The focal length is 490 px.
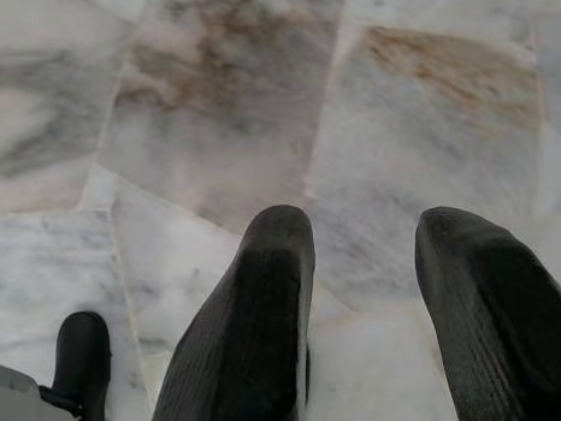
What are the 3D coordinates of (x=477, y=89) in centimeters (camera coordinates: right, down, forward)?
(29.5, -18.1, 71.0)

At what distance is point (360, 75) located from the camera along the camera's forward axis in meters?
0.72

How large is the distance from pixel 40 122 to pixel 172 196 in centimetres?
24.3

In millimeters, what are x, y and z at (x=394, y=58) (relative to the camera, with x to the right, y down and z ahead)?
(174, -231, 727)

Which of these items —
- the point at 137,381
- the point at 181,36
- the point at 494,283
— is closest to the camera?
the point at 494,283

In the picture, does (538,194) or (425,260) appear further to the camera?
(538,194)

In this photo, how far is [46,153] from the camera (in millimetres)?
736

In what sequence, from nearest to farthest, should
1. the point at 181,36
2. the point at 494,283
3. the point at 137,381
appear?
the point at 494,283, the point at 137,381, the point at 181,36

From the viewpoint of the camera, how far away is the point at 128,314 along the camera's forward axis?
2.237ft

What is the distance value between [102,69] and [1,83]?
0.16m

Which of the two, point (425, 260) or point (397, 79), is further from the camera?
point (397, 79)

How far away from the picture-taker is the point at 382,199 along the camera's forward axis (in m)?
0.69

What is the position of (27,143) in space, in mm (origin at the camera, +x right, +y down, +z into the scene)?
(-382, -101, 742)

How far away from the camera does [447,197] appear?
68.1cm

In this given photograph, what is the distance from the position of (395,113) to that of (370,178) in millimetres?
107

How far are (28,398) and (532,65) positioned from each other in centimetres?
77.2

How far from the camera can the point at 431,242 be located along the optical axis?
89 millimetres

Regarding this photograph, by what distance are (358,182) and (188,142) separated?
10.08 inches

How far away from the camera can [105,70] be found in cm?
75.5

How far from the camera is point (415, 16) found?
0.74m

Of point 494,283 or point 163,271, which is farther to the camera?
point 163,271

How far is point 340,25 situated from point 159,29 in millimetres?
284

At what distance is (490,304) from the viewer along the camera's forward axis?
2.51 inches
